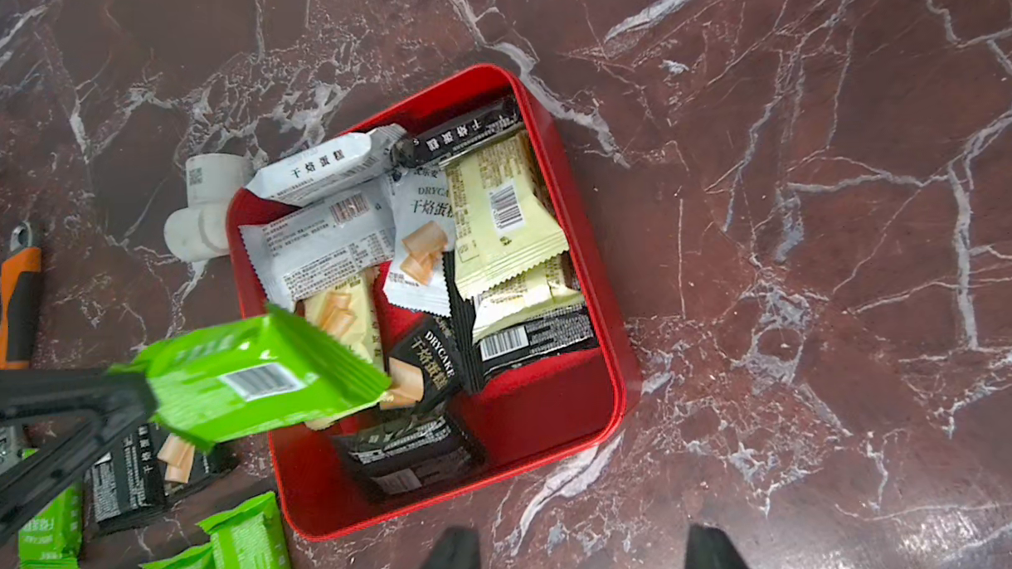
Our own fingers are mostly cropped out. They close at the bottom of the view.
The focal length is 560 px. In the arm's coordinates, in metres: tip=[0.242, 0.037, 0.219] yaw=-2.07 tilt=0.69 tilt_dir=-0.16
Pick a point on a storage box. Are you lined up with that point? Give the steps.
Storage box: at (527, 422)
Going straight down, the gripper lands at: (687, 414)
Error right in the image ≈ -0.088 m
Error up in the image ≈ -0.006 m
Image right, in the arm's axes = (cos(yaw), sin(yaw)) = (cos(-2.07), sin(-2.07)) = (-0.479, -0.878)
Image up, in the arm's axes = (-sin(yaw), cos(yaw)) = (0.878, -0.479)
Move = error right · image right + error up · image up = -0.088 · (-0.479, -0.878) + (-0.006) · (0.878, -0.479) = (0.037, 0.080) m
Goal = tip + move = (0.242, 0.037) + (0.037, 0.080) = (0.279, 0.117) m
Distance to move = √(0.037² + 0.080²) = 0.088 m
Lined up (within 0.02 m)? 0.088 ≥ 0.02, so no
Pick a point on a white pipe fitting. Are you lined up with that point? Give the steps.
White pipe fitting: at (201, 212)
Going straight down, the gripper lands at: (687, 414)
Error right in the image ≈ -0.295 m
Error up in the image ≈ 0.108 m
Image right, in the arm's axes = (cos(yaw), sin(yaw)) = (cos(-2.07), sin(-2.07)) = (-0.479, -0.878)
Image up, in the arm's axes = (-sin(yaw), cos(yaw)) = (0.878, -0.479)
Move = error right · image right + error up · image up = -0.295 · (-0.479, -0.878) + 0.108 · (0.878, -0.479) = (0.236, 0.207) m
Goal = tip + move = (0.242, 0.037) + (0.236, 0.207) = (0.478, 0.244) m
Distance to move = √(0.236² + 0.207²) = 0.314 m
Lined up (within 0.02 m)? 0.314 ≥ 0.02, so no
